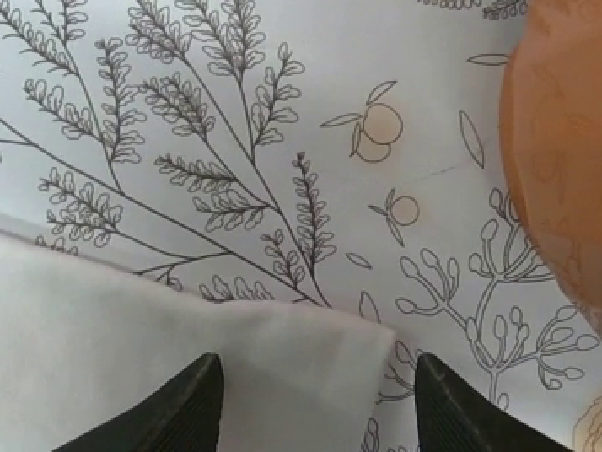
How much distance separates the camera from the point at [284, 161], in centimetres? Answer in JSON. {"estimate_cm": 15.2}
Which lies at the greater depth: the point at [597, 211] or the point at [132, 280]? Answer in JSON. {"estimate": "point at [132, 280]"}
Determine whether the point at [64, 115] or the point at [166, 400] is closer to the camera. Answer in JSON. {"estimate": "point at [166, 400]"}
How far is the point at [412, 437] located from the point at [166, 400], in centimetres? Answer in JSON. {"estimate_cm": 7.1}
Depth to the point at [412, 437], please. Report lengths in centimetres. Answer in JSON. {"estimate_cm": 15.8}
